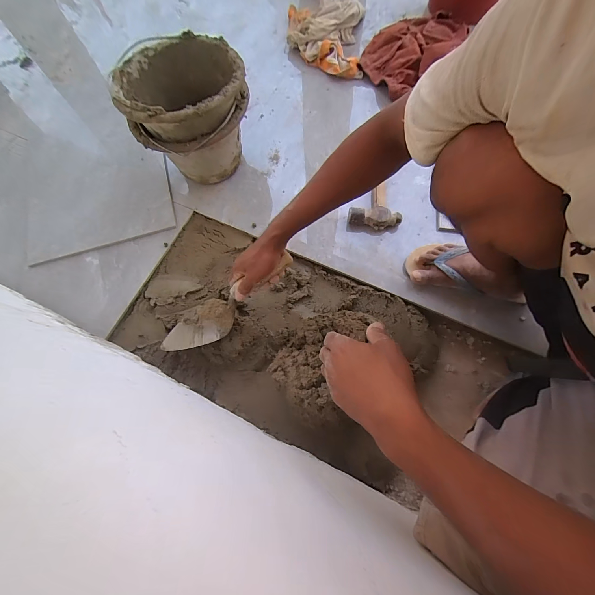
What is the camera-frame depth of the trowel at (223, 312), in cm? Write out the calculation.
Edge pixels: (160, 344), (290, 264)
Real span across the view: about 28.7 cm
Span in the image = sqrt((290 - 160)^2 + (344 - 264)^2) = 153 px
Focal length: about 290 px
Distance = focal length * real span / span in the image = 290 * 28.7 / 153 = 54.4 cm
